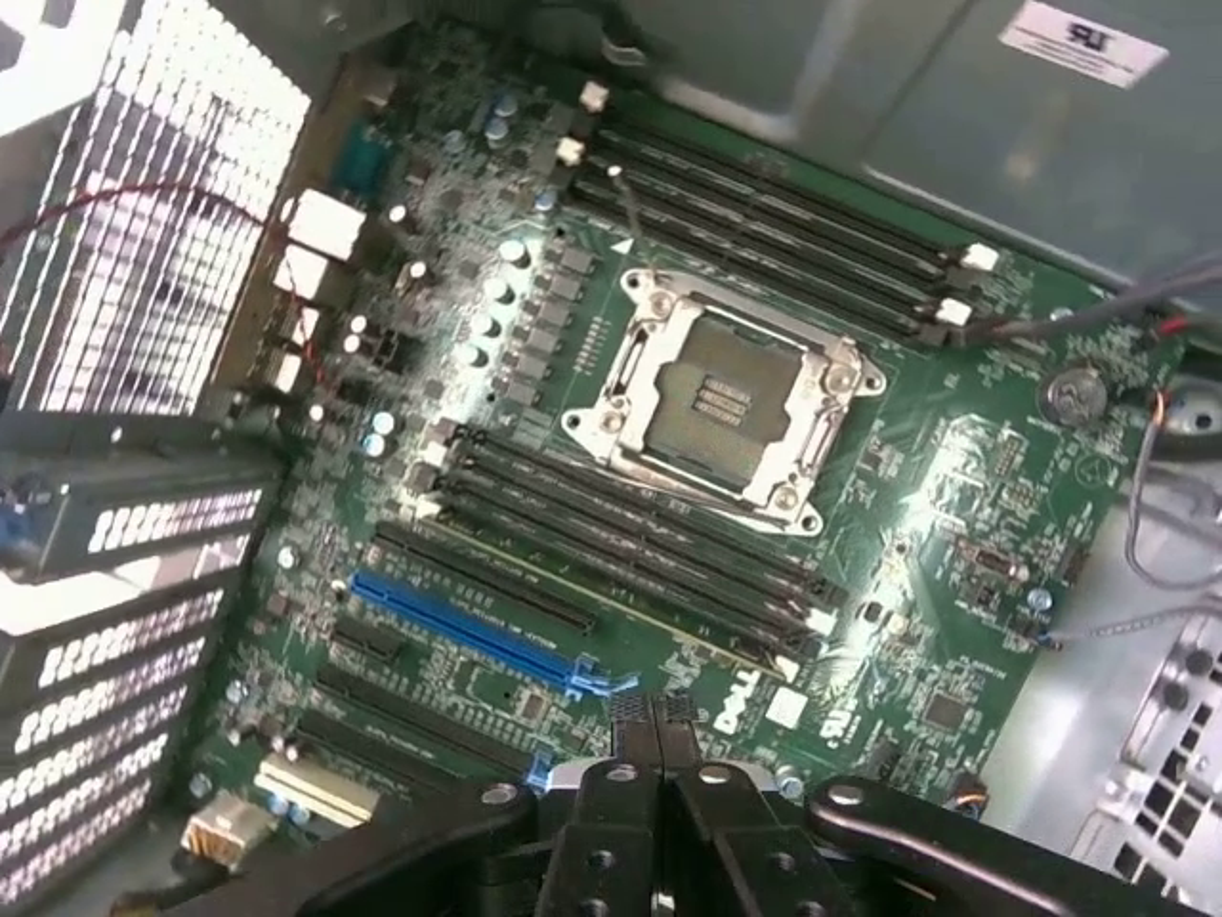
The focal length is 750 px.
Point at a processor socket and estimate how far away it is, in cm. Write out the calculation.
Position in the image: (728, 396)
Opposite edges: (618, 359), (830, 446)
Apparent span = √((830 − 618)² + (446 − 359)²) = 229 px
Real span ≈ 8.3 cm
Distance from the camera = focal length × real span / apparent span = 750 × 8.3 / 229 = 27.2 cm
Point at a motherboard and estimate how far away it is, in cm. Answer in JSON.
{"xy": [646, 425], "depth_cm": 27.5}
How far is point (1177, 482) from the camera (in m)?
0.28
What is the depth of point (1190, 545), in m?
0.28
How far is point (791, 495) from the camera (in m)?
0.27
